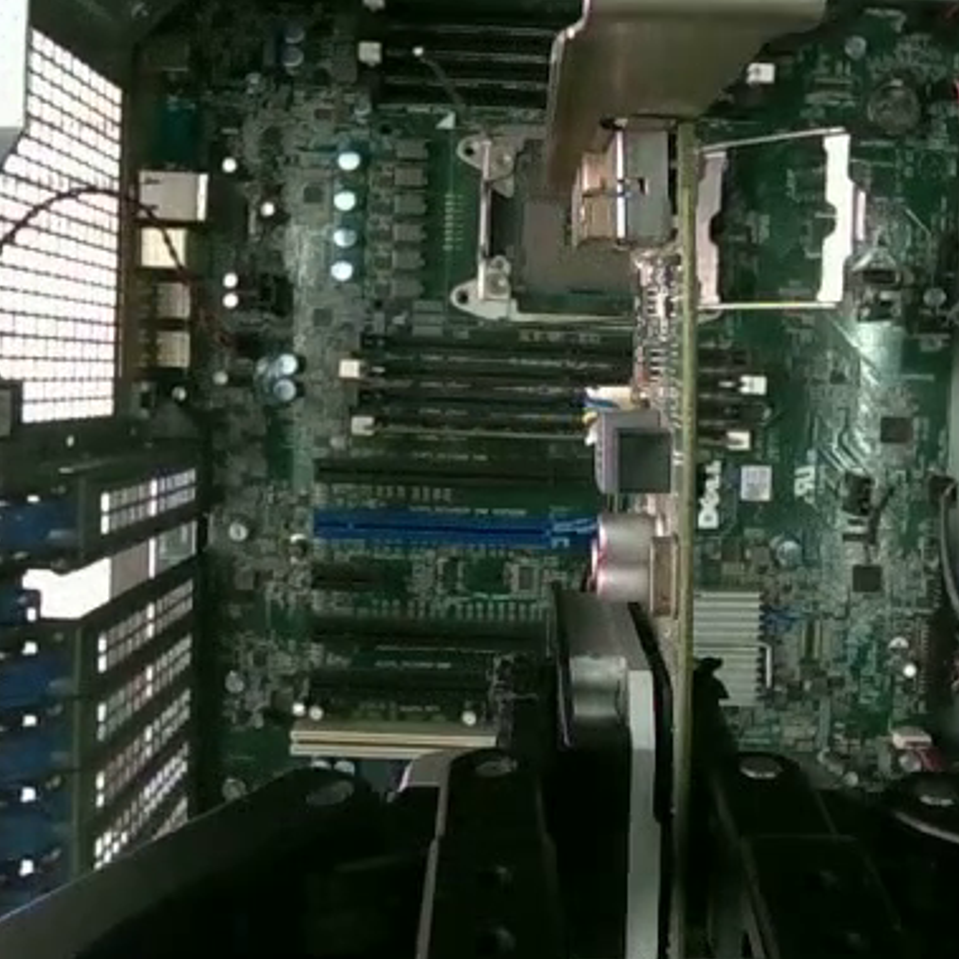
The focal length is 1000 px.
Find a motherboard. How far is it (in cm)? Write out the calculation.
Location: (401, 360)
Opposite edges: (160, 390), (947, 390)
Size in the image = 947 - 160 = 787 px
True size ≈ 29.9 cm
Depth = focal length × true size / size in the image = 1000 × 29.9 / 787 = 38.0 cm
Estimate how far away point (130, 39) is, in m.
0.328
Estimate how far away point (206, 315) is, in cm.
37.2
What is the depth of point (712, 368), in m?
0.380
